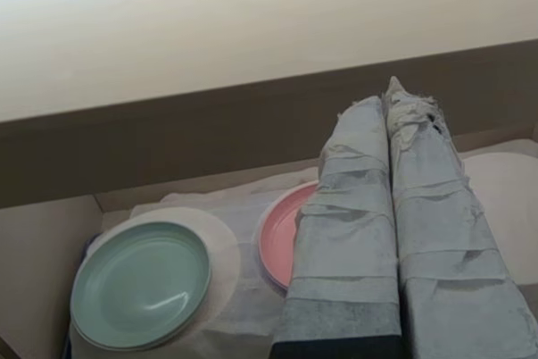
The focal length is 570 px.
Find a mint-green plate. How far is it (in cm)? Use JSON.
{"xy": [144, 275], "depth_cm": 80.0}
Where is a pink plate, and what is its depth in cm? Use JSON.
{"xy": [278, 221], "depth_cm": 84.3}
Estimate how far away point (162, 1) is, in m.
0.54
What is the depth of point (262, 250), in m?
0.80
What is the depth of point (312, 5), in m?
0.51
